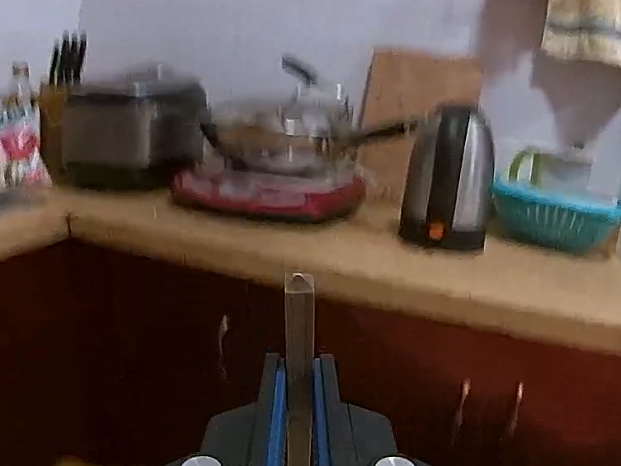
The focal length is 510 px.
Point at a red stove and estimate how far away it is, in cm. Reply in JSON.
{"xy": [267, 192], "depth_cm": 83.5}
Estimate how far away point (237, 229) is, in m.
0.796
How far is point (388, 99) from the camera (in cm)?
111.1
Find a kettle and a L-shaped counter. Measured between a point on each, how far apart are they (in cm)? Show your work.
Kettle: at (449, 176), depth ≈ 73.1 cm
L-shaped counter: at (465, 275), depth ≈ 68.1 cm
Difference in the image plane ≈ 14.4 cm
Depth difference = 73.1 - 68.1 = 5.0 cm
Straight-line distance = √(difference in the image plane² + depth difference²) = √(14.4² + 5.0²) = 15.2 cm
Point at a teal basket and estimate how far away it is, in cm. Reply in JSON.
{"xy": [556, 209], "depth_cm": 79.8}
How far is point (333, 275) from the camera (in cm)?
66.1
